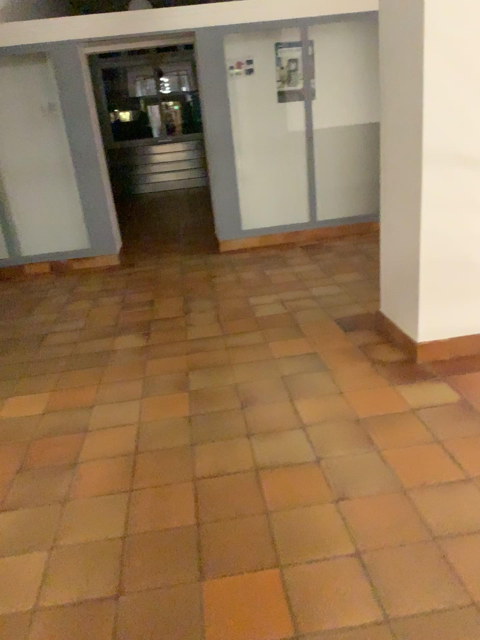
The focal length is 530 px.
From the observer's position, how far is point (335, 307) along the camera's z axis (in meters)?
3.75

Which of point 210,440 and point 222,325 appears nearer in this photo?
point 210,440

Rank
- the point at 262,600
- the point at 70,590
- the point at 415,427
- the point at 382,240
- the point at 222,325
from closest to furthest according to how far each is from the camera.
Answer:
the point at 262,600 → the point at 70,590 → the point at 415,427 → the point at 382,240 → the point at 222,325

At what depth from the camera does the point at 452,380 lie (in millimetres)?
2600

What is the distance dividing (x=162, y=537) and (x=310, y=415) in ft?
3.05

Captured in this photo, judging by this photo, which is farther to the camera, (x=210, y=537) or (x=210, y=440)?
(x=210, y=440)

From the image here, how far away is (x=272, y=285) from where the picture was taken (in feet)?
14.5

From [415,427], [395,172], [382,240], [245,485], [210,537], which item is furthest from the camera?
[382,240]

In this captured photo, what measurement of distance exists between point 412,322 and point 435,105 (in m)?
1.10

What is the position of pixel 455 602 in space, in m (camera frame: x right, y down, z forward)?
(0.61, 0.81, 1.49)

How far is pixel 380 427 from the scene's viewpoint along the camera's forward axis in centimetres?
232

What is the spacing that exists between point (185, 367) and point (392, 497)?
59.4 inches

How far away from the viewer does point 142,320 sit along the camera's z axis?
3.93 metres

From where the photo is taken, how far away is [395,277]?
3055 mm

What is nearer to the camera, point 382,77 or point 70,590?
point 70,590

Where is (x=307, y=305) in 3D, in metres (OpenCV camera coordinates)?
(0.50, -0.06, 3.86)

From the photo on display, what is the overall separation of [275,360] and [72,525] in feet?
4.86

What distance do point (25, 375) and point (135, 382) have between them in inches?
30.0

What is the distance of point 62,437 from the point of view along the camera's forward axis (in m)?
2.51

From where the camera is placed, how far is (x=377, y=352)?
3.00 metres

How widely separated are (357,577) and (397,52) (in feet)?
7.34

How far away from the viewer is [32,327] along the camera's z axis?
158 inches

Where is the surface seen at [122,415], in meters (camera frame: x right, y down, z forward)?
(-0.58, 0.51, 2.65)
